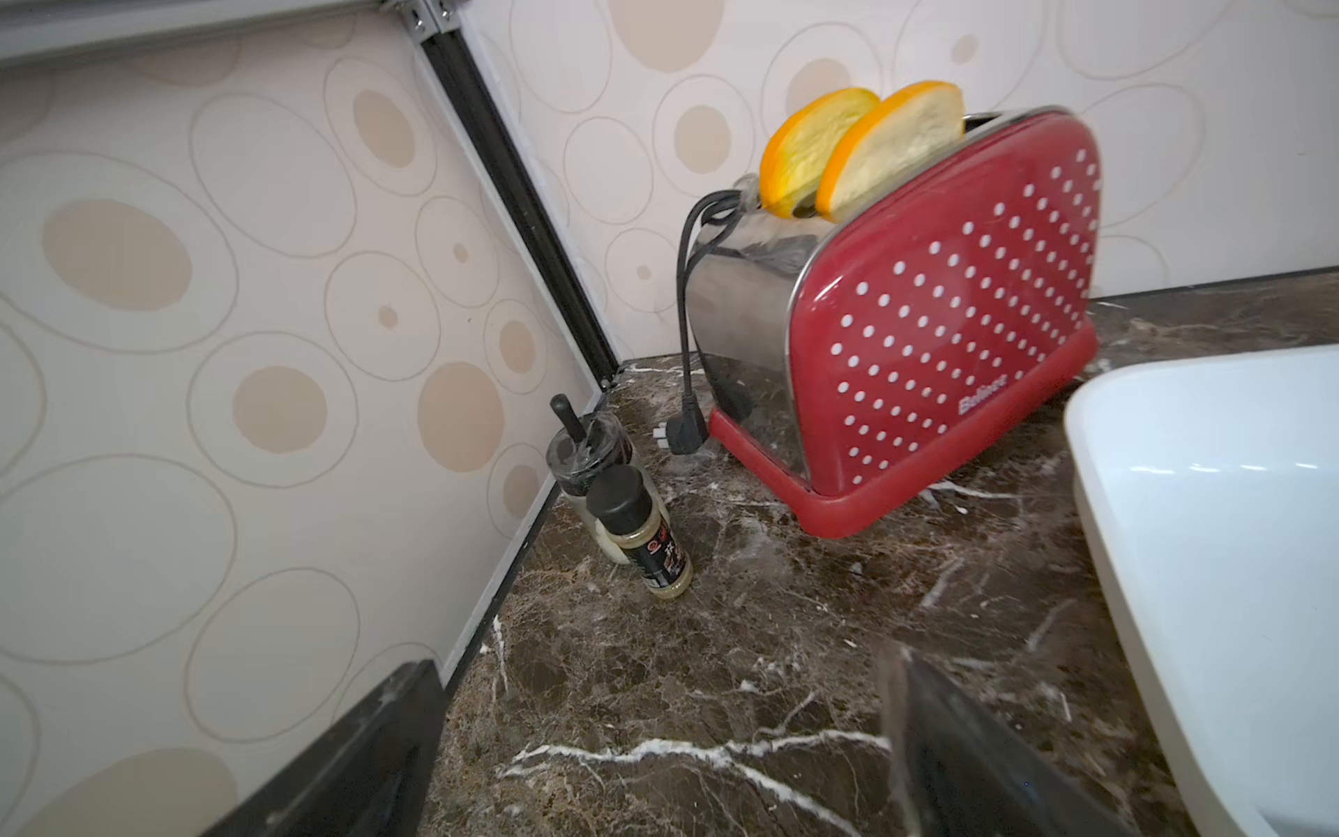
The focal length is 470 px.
A graduated filter darkens the photo progressively toward its top edge. Which of the small seasoning bottle near x=621, y=501 or the red polka-dot toaster gets darkened more?
Answer: the red polka-dot toaster
Before grasping, the arm should get the red polka-dot toaster into the image centre. Should the camera yaw left or right?
Answer: right
Want the red polka-dot toaster farther from the image centre? Push it from which side, left or right?
Answer: left
If you rescaled a life-size picture of the small seasoning bottle near x=621, y=501 to the real size of the red polka-dot toaster, would it get smaller?
Answer: no
